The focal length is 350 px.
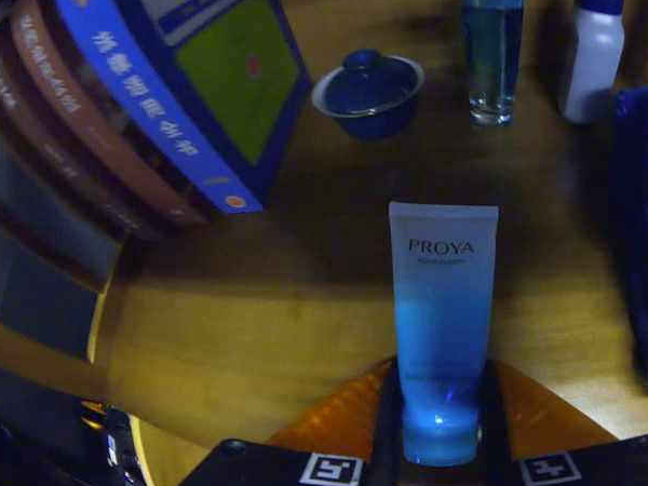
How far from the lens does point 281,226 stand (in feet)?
0.783

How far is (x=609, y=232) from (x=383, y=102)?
0.530ft

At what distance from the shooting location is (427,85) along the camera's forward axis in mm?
260

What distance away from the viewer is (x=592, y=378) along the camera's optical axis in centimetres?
12.0

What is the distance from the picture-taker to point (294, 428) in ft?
0.303

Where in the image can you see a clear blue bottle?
(491,40)

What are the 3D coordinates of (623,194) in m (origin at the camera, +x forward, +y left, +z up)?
(0.126, -0.144, 0.027)

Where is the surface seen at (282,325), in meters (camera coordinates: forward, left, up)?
(0.202, 0.027, -0.054)

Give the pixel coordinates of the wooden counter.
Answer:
(262, 321)

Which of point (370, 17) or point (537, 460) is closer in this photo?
point (537, 460)

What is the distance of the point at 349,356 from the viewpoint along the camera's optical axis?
0.178 metres

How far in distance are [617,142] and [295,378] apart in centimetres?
22.7

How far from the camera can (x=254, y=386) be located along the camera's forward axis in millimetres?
190

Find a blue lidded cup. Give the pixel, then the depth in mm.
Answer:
(367, 92), 198 mm

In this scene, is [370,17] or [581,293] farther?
[370,17]

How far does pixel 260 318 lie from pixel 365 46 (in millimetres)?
263

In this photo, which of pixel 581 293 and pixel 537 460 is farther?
pixel 581 293

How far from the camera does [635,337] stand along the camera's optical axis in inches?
4.62

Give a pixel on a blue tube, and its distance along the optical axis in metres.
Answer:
[443, 321], 0.112 metres

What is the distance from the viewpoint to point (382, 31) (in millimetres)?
250

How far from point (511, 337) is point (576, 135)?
167 millimetres
